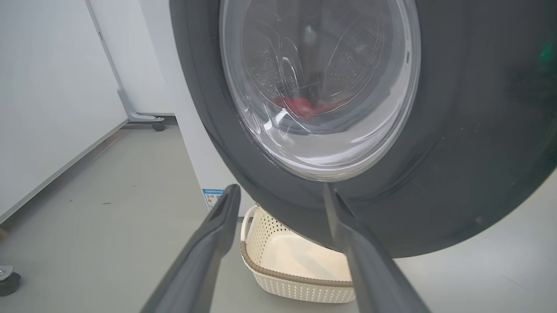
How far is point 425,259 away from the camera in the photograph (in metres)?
0.56

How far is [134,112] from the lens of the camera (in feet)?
3.43

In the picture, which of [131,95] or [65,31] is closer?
[65,31]

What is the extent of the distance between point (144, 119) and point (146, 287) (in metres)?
0.83

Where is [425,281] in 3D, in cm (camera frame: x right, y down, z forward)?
(36.8, 29.1, 51.7)

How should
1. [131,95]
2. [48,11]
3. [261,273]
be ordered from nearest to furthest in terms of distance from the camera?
[261,273]
[48,11]
[131,95]

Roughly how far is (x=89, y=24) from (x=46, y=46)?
0.696 ft

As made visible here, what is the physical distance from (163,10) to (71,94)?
2.435 ft

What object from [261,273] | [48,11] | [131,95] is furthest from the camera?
[131,95]

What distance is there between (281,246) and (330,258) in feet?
0.41

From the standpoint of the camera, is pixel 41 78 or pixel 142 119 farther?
pixel 142 119

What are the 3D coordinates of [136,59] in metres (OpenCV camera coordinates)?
(-0.613, -0.459, 0.901)

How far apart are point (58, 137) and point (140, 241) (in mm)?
582

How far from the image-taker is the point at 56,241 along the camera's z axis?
1.565ft

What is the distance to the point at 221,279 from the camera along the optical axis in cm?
46.8

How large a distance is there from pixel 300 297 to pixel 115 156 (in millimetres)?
814

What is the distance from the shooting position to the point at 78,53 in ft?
2.53

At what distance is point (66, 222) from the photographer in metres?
0.52

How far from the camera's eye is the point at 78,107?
79.8 centimetres

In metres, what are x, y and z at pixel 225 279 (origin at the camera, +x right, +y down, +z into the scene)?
(-0.118, 0.256, 0.470)

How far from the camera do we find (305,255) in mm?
527

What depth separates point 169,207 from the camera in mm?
596

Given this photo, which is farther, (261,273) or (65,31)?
(65,31)
